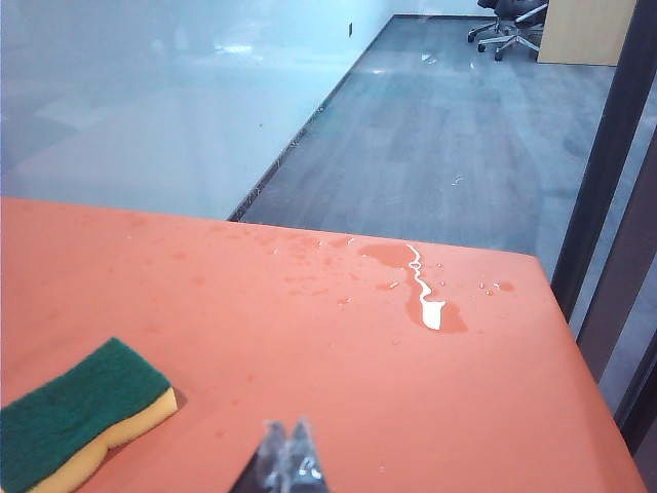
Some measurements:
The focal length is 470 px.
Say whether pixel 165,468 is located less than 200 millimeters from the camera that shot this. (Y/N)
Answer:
N
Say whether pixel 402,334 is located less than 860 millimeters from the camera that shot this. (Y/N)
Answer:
Y
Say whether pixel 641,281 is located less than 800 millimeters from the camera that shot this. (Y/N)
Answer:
Y
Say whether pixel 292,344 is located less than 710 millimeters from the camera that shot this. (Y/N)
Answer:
Y
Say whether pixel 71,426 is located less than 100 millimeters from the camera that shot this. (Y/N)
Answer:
N
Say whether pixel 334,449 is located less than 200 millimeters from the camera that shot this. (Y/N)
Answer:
N
